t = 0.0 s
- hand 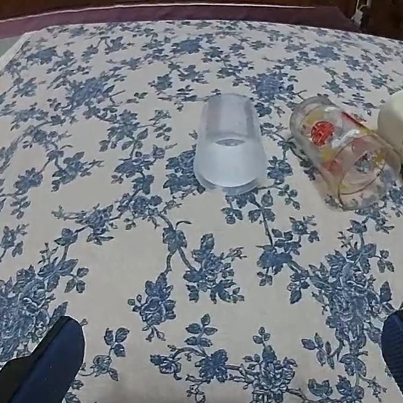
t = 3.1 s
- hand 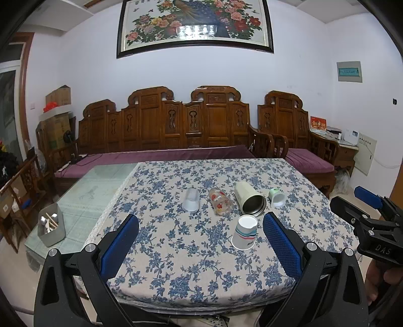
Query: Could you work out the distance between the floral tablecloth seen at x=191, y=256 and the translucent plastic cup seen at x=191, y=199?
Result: They're about 20.8 centimeters apart.
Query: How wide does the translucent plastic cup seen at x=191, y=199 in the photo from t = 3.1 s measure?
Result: Close to 5.6 centimeters.
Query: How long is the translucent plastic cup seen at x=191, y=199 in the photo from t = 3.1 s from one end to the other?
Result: Around 9.5 centimeters long.
